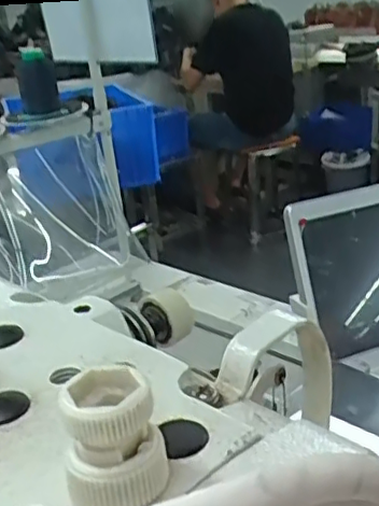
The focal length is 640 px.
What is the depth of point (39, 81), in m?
0.901
